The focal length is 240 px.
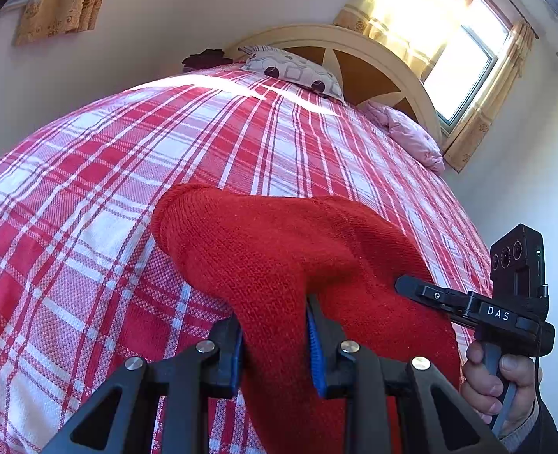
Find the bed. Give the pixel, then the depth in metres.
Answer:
[78,204], 0.164 metres

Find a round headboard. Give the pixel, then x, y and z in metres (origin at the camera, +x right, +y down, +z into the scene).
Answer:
(370, 60), at (0.649, -1.194, 1.311)

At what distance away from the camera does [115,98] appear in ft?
1.15

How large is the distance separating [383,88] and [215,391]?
1.91 metres

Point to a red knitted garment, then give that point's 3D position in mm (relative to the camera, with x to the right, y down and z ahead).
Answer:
(272, 255), at (-3, 13, 109)

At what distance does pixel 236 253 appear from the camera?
108mm

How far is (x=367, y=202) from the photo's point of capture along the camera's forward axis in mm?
420

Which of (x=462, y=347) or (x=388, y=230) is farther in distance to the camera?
(x=462, y=347)

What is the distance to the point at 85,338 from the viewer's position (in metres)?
0.10

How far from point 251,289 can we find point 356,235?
127 mm

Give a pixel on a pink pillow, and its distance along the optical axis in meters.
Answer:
(412, 134), 1.208 meters

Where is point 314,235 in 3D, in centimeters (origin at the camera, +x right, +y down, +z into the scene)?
(2.4, 0.5, 15.8)

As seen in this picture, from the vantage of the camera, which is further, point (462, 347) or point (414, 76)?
point (414, 76)

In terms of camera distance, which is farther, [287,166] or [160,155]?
[287,166]

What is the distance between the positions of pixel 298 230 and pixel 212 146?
9.54 inches

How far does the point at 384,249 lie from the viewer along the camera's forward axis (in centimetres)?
19.8

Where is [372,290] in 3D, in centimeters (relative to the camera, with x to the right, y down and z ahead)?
(7.2, 4.9, 17.1)

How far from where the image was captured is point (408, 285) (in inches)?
6.94

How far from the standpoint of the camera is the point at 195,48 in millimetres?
1372

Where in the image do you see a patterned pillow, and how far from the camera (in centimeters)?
(292, 71), 106.1 centimeters

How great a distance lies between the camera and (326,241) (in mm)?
161

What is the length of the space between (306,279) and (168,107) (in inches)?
16.21
